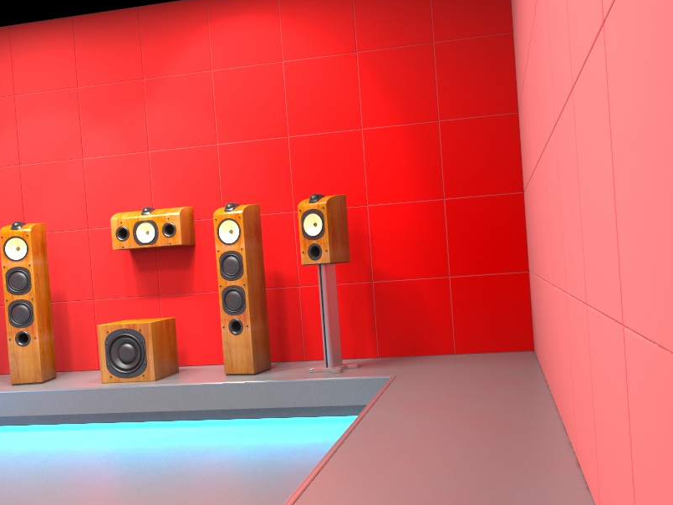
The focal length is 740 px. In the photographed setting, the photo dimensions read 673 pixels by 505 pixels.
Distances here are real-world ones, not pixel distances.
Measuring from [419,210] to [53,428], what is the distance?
8.70 feet

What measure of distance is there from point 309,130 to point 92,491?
2.70 metres

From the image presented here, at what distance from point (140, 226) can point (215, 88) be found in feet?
3.50

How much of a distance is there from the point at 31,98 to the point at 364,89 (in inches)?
95.2

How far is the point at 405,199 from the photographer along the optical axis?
4.80 m

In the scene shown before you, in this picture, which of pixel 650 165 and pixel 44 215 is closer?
pixel 650 165

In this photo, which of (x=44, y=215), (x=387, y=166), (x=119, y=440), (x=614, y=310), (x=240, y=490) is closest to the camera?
(x=614, y=310)

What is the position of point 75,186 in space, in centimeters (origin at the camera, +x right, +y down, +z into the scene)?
(-184, -46, 529)

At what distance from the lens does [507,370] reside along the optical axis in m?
3.93

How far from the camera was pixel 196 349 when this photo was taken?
5.10 m

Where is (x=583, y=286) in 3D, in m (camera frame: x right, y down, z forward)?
(0.58, 0.08, 1.73)

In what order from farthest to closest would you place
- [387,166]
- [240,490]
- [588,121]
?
[387,166], [240,490], [588,121]

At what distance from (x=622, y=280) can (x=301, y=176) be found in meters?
3.85

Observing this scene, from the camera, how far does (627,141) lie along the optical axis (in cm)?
107

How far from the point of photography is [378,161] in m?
4.83

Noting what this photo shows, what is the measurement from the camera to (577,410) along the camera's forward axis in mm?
2089

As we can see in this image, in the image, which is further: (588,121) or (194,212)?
(194,212)

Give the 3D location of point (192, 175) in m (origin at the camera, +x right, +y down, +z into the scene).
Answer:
(-0.98, -0.53, 5.10)

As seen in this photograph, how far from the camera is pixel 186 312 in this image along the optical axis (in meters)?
5.11

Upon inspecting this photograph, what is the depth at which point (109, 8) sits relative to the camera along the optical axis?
5242mm

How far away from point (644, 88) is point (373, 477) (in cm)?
153

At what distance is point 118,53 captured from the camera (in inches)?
205

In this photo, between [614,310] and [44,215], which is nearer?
[614,310]
